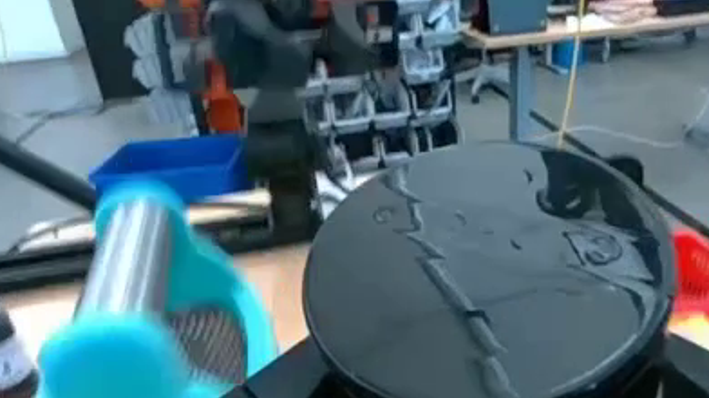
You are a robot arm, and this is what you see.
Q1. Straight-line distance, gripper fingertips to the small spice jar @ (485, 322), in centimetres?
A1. Something like 4.5 cm.

